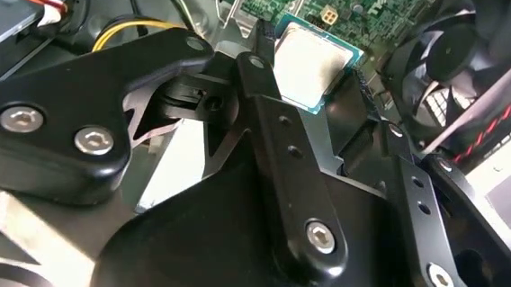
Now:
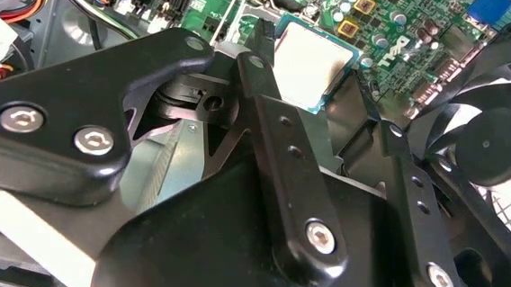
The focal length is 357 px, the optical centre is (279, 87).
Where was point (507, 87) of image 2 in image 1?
[467, 15]
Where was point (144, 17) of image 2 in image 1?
out of view
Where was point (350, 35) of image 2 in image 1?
out of view
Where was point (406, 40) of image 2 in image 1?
out of view
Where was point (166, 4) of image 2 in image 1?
out of view
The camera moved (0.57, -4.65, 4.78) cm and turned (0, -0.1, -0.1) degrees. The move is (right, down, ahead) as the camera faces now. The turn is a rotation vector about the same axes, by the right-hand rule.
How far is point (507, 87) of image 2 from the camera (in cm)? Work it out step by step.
Same point in image 1: (467, 15)
Lens distortion: small
Corrected for the turn = (467, 15) rotated by (0, 0.1, 0.1) degrees = (468, 15)
Shift in y = 15 - 87 = -72 px
Pixels from centre = 15 - 87 = -72 px
Depth = (focal length * move down - pixels from centre * move ahead) / shift = (357 * (-4.65) - (-72) * 4.78) / (-72) = (-1660.05 - (-344.16)) / (-72) = -1315.89 / (-72) = 18.3 cm
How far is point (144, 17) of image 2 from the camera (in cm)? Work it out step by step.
Same point in image 1: out of view, so can't triangulate
Estimated depth ~ 21.7 cm
